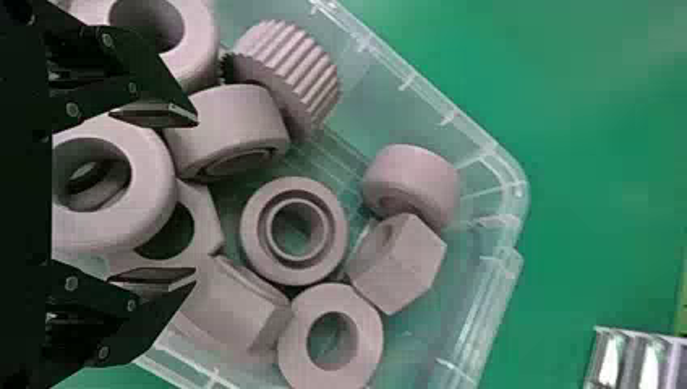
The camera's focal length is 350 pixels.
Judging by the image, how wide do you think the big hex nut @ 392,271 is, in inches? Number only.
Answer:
3.4
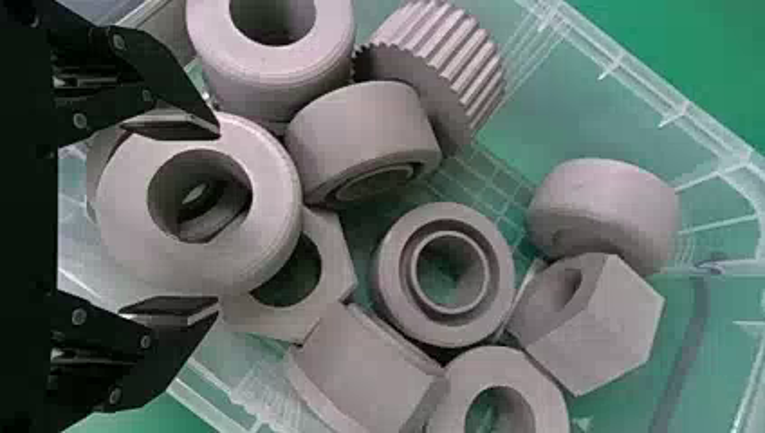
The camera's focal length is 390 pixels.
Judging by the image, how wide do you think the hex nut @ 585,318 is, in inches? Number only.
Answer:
3.6
